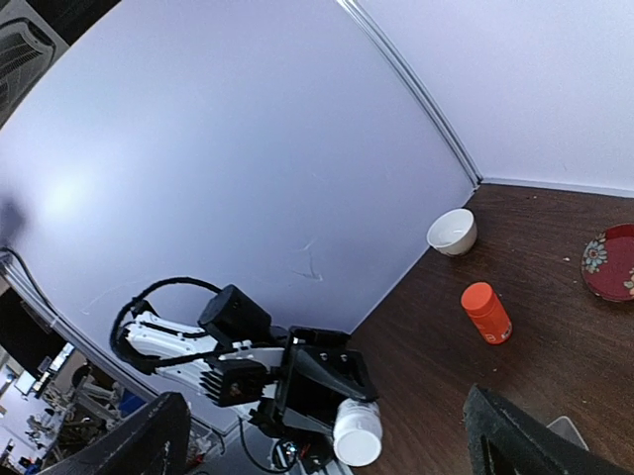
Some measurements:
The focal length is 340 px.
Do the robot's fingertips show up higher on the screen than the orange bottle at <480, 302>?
No.
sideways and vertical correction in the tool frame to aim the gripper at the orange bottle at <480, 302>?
The sideways and vertical offset from the gripper's axis to the orange bottle at <480, 302> is 0.230 m to the right and 0.182 m down.
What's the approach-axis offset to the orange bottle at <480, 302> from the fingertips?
Estimated 0.308 m.
